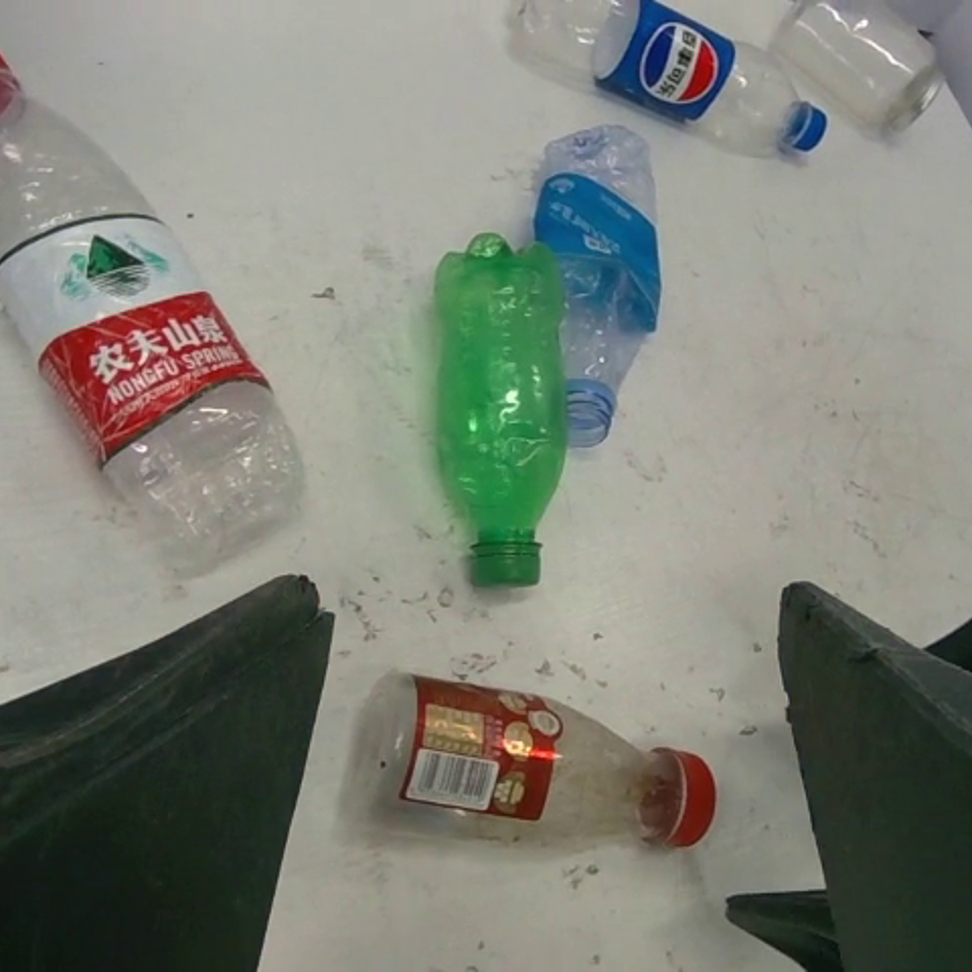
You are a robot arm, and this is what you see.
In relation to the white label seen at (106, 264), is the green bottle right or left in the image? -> Right
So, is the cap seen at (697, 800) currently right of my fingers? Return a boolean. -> True
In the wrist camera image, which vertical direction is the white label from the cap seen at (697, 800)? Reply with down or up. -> Up
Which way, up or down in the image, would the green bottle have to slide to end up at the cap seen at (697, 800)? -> Down
